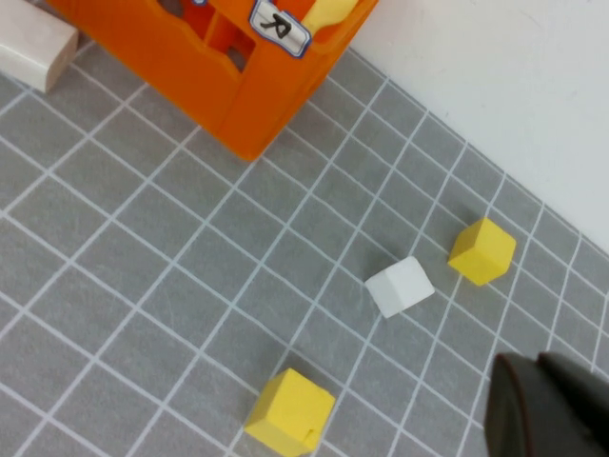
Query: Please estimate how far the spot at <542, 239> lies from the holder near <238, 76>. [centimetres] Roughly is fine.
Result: Approx. 34 centimeters.
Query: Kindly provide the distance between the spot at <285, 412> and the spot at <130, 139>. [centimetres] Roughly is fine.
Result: Approx. 22 centimeters.
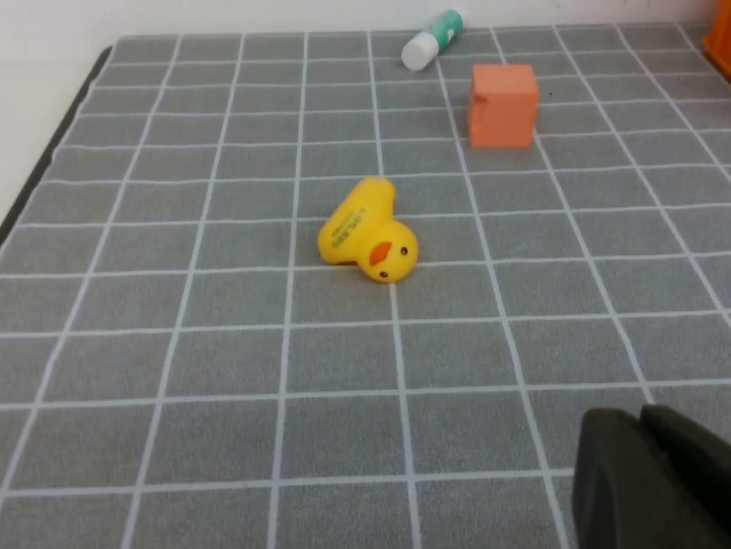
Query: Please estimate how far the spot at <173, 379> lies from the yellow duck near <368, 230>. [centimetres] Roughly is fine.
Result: Approx. 11 centimeters.
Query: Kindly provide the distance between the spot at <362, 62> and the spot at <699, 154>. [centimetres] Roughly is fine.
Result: Approx. 24 centimeters.
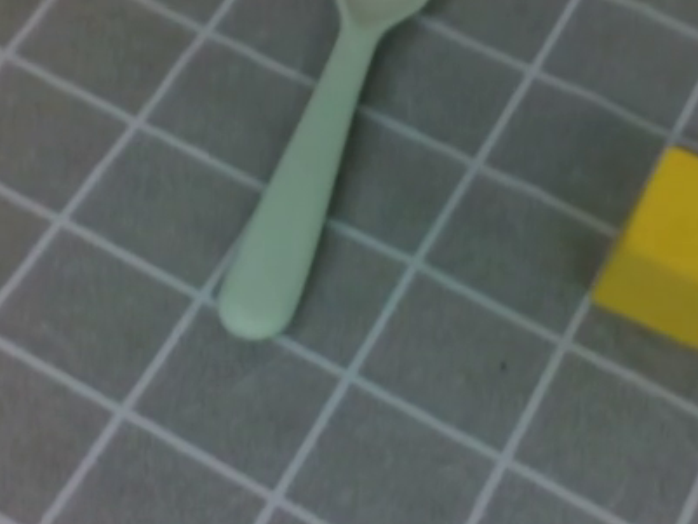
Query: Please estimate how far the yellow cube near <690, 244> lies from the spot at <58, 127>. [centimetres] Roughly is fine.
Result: Approx. 19 centimeters.
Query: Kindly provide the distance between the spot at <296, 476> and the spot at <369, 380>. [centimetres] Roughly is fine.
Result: Approx. 3 centimeters.
